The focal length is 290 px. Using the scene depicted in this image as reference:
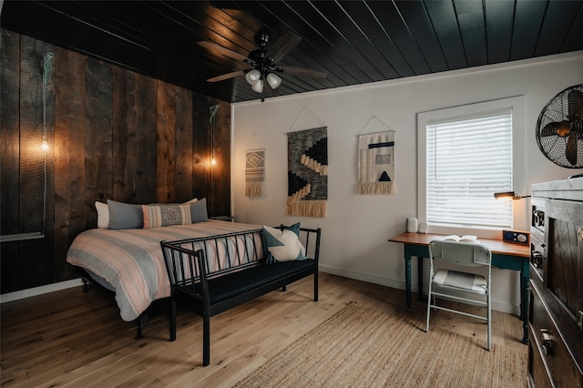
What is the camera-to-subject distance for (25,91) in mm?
2990

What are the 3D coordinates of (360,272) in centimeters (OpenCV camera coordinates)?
(91, 105, 379)

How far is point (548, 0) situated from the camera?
6.59 feet

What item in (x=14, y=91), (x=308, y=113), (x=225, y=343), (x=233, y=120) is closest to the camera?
(x=225, y=343)

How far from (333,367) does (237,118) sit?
4250 millimetres

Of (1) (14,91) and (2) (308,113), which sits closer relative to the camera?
(1) (14,91)

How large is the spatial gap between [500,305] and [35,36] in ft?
18.1

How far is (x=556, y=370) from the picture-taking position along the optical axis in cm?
96

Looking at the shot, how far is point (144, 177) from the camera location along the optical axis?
398cm

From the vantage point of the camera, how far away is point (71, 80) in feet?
10.8

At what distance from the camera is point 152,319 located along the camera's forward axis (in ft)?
8.66

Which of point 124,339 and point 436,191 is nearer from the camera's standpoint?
point 124,339

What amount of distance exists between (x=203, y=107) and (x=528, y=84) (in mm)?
4259

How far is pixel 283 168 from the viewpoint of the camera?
4570 millimetres

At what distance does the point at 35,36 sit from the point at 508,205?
17.0 feet

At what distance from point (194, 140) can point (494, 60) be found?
4.05m

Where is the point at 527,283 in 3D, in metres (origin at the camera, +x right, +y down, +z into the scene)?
(1.88, 0.71, 2.27)

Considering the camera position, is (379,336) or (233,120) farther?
(233,120)

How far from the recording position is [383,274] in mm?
3602

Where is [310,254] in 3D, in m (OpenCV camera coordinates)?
(0.28, 0.91, 4.30)

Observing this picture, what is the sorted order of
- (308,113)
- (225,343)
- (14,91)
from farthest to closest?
(308,113) → (14,91) → (225,343)

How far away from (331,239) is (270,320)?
1714mm

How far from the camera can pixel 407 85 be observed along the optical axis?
3445 mm
